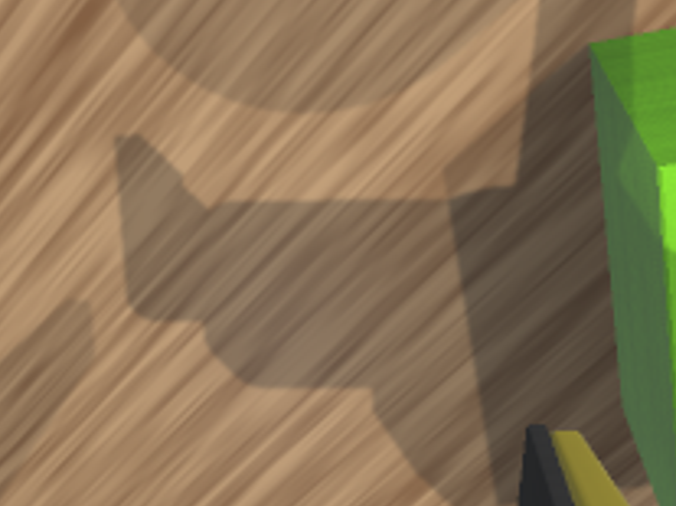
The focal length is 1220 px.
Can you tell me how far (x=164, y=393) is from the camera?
0.864ft

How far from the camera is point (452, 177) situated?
0.778ft

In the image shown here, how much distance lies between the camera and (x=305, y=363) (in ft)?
0.853

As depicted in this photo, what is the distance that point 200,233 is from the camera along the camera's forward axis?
0.793 feet

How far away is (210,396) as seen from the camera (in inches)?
10.40
